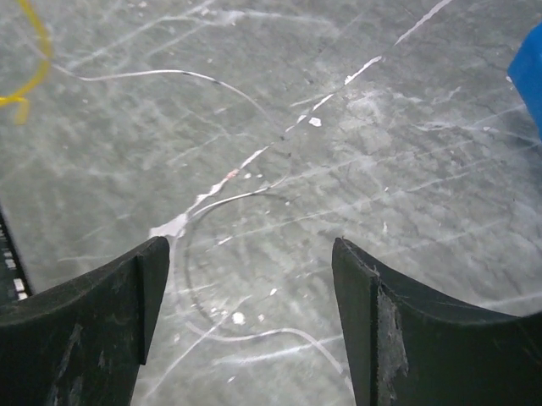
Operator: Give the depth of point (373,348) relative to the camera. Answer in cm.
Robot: 9.5 centimetres.
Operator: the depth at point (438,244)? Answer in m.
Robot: 0.217 metres.
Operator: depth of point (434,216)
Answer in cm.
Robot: 22.1 centimetres.
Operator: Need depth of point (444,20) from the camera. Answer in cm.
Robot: 24.7 centimetres.
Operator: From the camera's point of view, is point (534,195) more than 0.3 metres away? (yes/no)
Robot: No.
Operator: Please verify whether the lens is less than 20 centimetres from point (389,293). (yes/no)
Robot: Yes.
